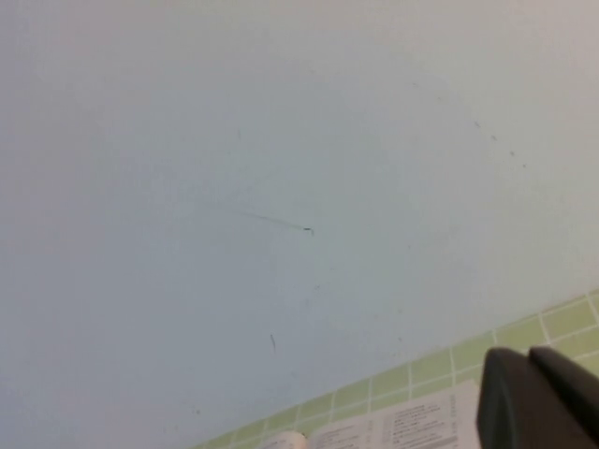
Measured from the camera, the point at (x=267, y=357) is 0.663 metres away.
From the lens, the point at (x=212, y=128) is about 0.576 metres away.
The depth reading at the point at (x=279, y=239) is 0.608 metres.
